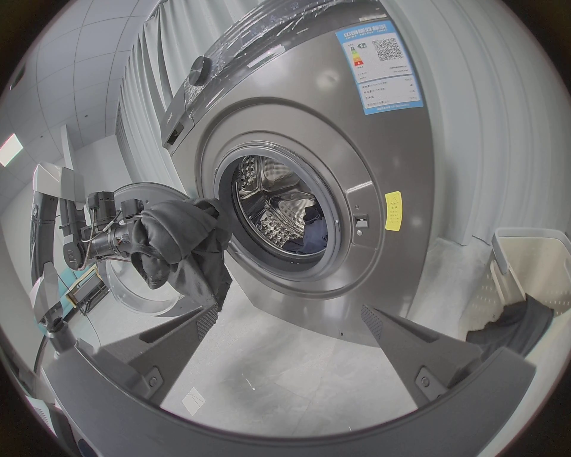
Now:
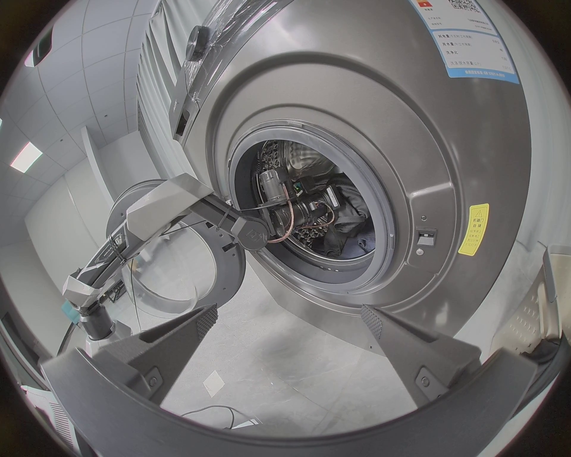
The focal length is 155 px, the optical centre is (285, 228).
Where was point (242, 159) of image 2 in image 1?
[226, 170]
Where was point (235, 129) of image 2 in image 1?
[222, 145]
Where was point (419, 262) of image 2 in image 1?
[361, 241]
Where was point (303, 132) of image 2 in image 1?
[274, 151]
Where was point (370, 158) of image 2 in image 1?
[318, 168]
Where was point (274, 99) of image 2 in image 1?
[255, 126]
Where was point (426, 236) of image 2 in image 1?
[361, 220]
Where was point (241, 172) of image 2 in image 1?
[224, 180]
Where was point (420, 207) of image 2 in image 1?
[354, 199]
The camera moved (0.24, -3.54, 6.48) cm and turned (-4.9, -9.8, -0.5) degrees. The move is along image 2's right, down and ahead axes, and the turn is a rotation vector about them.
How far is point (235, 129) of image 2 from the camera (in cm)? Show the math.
Same point in image 1: (222, 145)
Lens distortion: too large to triangulate
Depth: about 21.0 cm
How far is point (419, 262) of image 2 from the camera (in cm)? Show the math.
Same point in image 1: (361, 241)
Lens distortion: too large to triangulate
Depth: about 14.2 cm
